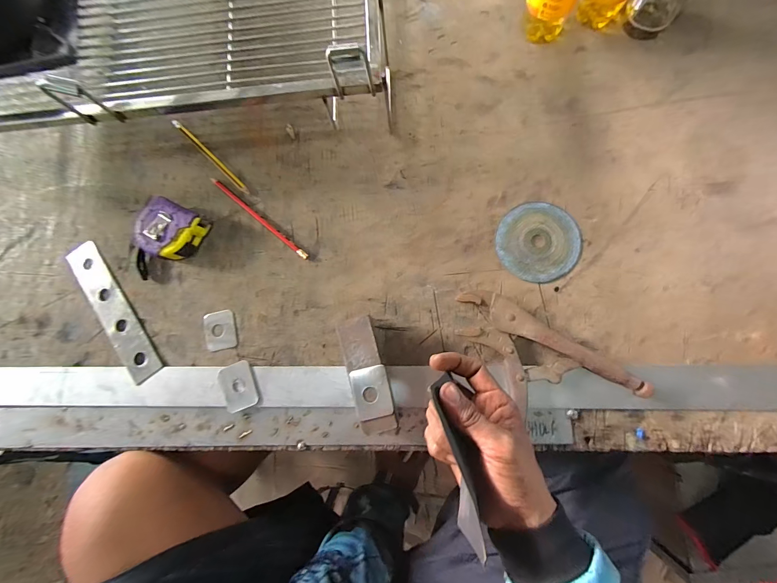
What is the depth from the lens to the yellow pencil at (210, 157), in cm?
44.1
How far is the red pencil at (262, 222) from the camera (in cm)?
41.9
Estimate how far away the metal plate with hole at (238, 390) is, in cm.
39.5
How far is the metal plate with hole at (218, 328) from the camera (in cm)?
40.7
